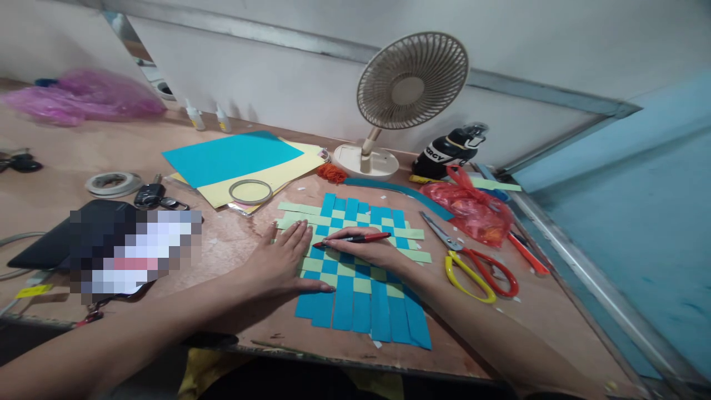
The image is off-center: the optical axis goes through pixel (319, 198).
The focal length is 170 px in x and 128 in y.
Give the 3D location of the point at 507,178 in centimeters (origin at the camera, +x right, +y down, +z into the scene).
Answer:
(68.9, -9.5, 63.8)

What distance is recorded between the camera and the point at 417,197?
1.484 feet

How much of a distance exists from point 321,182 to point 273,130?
320 millimetres

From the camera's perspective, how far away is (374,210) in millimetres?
406

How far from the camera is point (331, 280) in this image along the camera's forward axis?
11.32 inches

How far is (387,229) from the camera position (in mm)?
376

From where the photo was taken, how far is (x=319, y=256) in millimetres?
313

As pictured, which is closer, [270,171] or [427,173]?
[270,171]

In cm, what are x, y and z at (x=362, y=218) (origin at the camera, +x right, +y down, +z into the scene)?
(9.3, 5.8, 38.5)

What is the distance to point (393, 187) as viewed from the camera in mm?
463

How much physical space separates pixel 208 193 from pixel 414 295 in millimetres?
449

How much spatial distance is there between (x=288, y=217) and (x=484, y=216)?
0.439 meters

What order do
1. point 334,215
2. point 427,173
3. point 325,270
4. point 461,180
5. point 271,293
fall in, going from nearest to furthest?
point 271,293 < point 325,270 < point 334,215 < point 461,180 < point 427,173

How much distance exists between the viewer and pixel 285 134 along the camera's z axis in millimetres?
576

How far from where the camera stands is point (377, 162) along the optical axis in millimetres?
482

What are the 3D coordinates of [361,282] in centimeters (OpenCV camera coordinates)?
(7.0, 18.5, 29.2)

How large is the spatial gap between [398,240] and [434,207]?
0.165m

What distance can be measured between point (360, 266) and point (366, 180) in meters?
0.269

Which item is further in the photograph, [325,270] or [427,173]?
[427,173]

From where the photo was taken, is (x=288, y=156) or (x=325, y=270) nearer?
(x=325, y=270)

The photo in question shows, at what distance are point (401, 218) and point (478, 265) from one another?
178 mm

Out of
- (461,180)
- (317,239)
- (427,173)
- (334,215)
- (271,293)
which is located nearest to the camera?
(271,293)

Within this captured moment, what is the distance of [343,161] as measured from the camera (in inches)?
18.34
